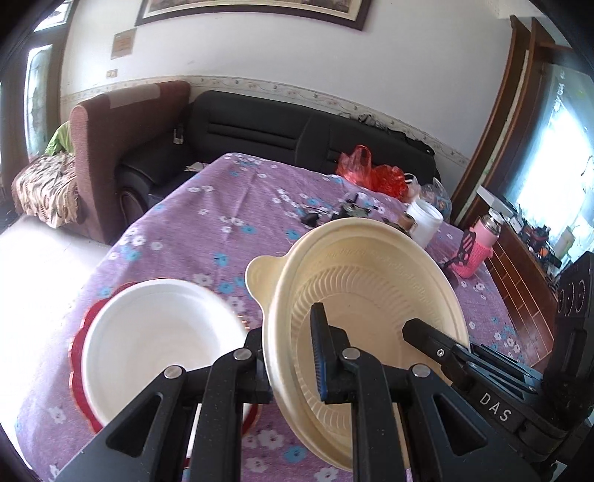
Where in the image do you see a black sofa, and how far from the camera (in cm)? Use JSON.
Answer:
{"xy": [297, 134], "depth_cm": 133.0}

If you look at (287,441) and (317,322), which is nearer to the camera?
(317,322)

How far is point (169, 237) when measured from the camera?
32.9 centimetres

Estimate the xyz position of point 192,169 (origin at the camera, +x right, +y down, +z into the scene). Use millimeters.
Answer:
(-655, -506, 1261)

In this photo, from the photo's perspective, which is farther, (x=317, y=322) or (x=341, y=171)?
(x=341, y=171)

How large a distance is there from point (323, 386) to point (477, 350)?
0.495 ft

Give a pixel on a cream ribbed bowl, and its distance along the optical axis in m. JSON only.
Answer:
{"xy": [371, 282], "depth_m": 0.150}

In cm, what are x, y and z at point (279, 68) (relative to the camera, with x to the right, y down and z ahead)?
(-12.4, -130.0, 124.5)

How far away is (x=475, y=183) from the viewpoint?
4.260 feet

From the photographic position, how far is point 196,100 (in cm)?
122.9

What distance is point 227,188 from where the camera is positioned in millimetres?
496

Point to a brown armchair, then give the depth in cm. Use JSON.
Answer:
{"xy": [123, 148], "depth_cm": 93.4}

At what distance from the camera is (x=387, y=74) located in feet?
3.87

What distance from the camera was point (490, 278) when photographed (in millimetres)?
497

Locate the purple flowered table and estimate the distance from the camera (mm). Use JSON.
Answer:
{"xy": [208, 223], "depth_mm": 391}

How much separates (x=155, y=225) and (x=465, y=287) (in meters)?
0.68

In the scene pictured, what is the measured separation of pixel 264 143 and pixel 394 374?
149.0 centimetres

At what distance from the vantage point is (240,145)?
4.343 ft

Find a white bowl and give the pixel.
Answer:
(160,341)

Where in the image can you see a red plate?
(80, 356)

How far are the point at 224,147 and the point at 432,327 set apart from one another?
1496 mm

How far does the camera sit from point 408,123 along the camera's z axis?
1.39 meters

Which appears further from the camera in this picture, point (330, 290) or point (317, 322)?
point (330, 290)
